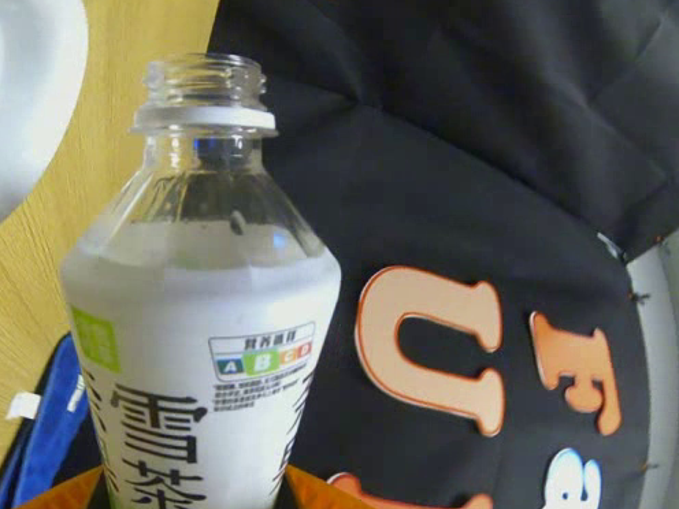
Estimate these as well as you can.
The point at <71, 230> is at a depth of 0.309 m.
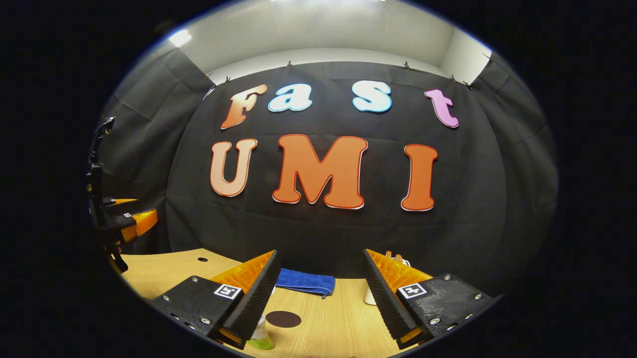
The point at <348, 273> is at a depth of 0.544 m.
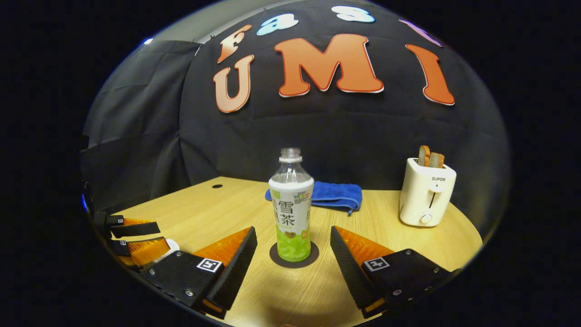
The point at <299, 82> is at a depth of 0.410 m.
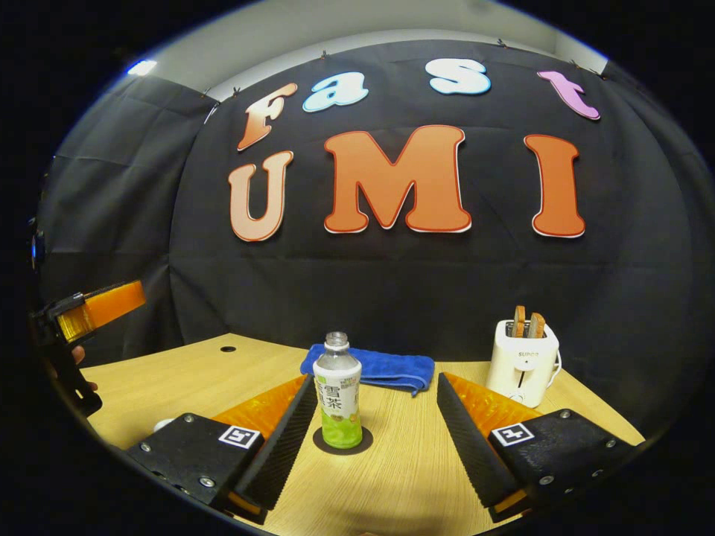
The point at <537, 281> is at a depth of 0.424 m.
